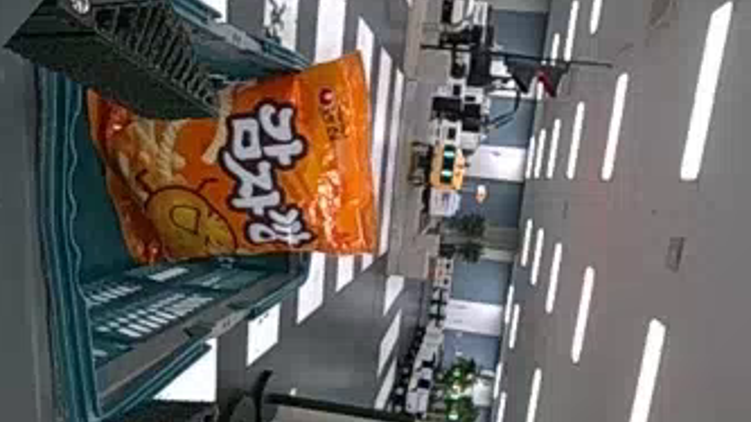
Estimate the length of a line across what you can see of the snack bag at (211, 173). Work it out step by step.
Physical size ~ 22.0 cm
Opposite edges: (108, 188), (369, 152)
Size in the image = sqrt((369 - 108)**2 + (188 - 152)**2) = 263 px
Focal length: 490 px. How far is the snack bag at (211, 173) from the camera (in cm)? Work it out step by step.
Depth = focal length * physical size / size in the image = 490 * 22.0 / 263 = 41.0 cm
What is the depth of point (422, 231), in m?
9.442
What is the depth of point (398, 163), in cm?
632.6
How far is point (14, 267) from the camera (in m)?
0.184
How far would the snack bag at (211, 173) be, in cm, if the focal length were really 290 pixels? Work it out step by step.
Depth = focal length * physical size / size in the image = 290 * 22.0 / 263 = 24.3 cm
